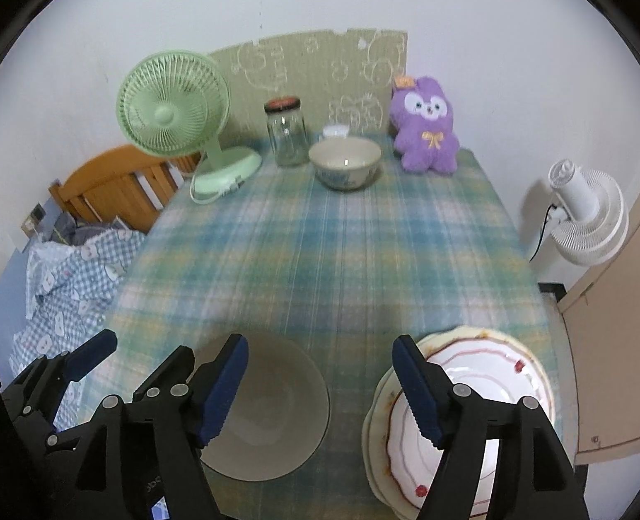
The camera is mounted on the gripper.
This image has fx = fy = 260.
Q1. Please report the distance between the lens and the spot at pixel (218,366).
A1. Estimated at 8.5 cm.

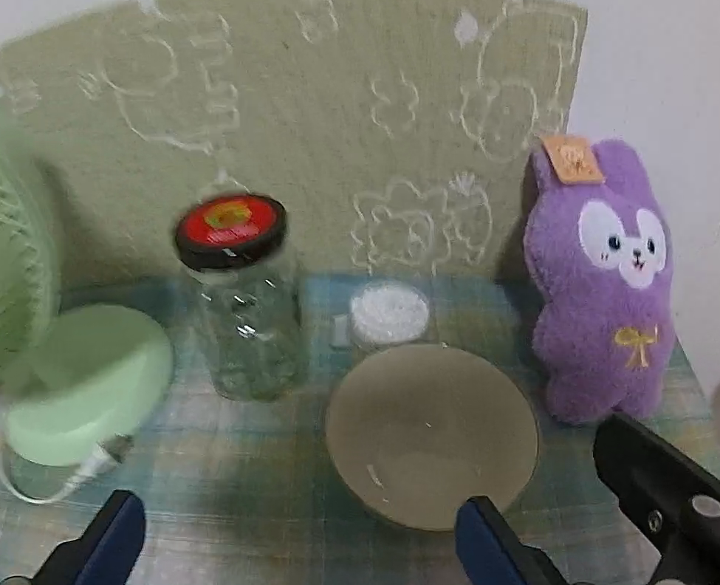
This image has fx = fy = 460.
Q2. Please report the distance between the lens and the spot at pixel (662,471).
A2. Estimated at 7.8 cm.

